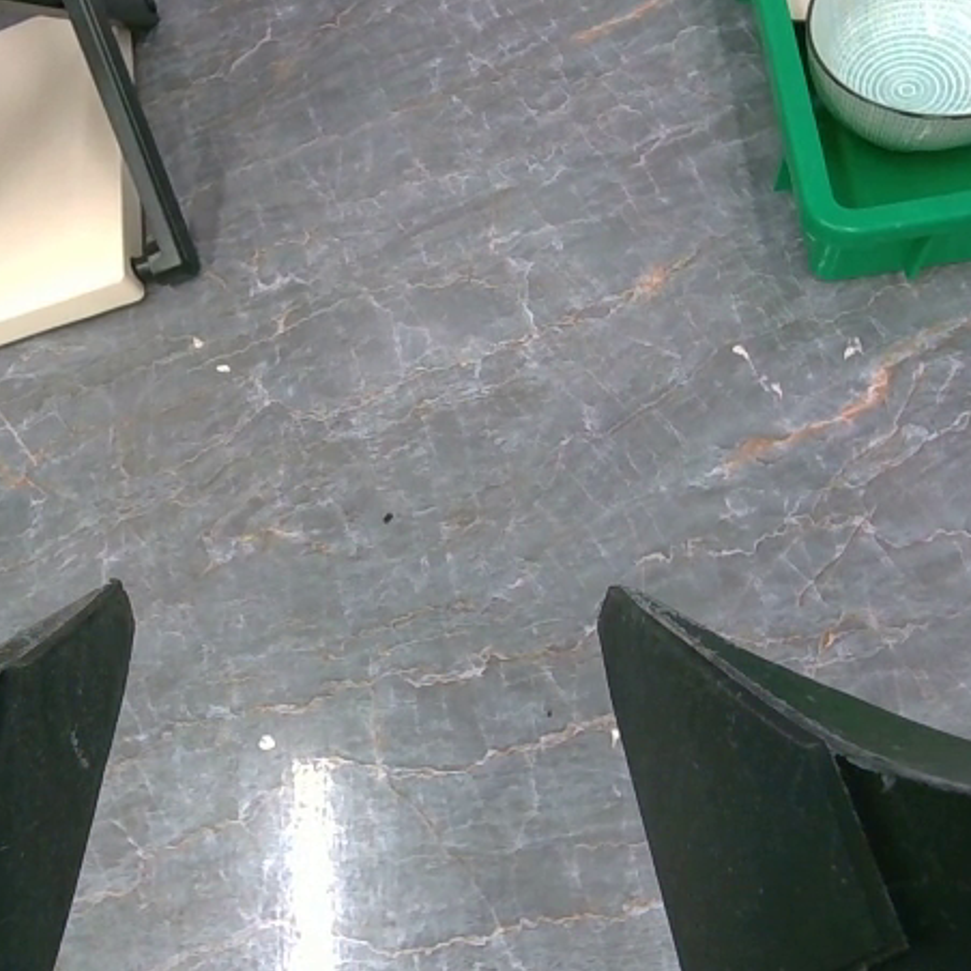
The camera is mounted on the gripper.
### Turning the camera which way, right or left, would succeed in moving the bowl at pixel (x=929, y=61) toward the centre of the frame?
right

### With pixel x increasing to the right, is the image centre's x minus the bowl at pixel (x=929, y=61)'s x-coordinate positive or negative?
negative

